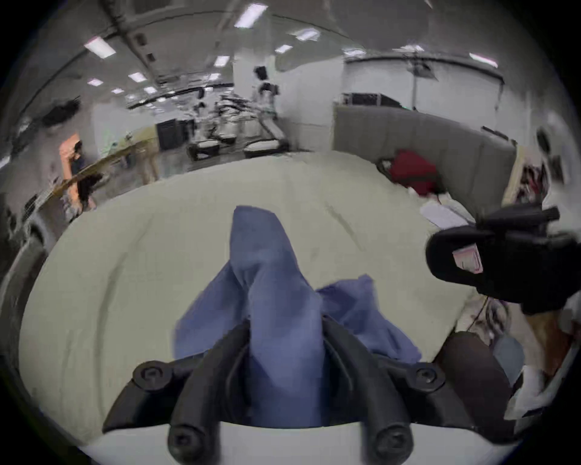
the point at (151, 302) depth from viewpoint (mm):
220
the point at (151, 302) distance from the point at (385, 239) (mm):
495
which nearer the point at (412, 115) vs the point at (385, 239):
point at (385, 239)
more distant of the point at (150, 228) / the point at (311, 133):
point at (311, 133)
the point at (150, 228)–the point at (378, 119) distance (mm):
1126
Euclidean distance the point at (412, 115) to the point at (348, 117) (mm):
456
